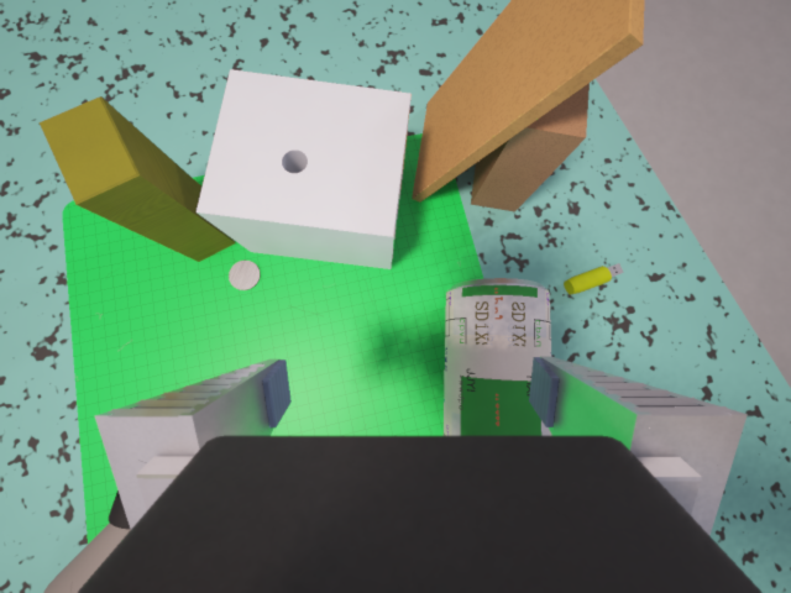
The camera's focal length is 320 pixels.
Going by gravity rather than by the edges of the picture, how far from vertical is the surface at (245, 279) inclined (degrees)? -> 90 degrees
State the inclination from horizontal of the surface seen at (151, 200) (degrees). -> 90 degrees
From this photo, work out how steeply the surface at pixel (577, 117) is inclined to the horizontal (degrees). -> 0 degrees
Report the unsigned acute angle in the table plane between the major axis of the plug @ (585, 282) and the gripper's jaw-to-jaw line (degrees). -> 20 degrees
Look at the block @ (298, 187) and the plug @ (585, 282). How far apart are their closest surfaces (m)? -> 0.14 metres
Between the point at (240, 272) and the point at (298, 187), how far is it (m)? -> 0.10 metres
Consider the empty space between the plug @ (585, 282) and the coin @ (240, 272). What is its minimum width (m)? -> 0.24 metres
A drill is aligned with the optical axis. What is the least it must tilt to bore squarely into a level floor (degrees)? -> 10 degrees
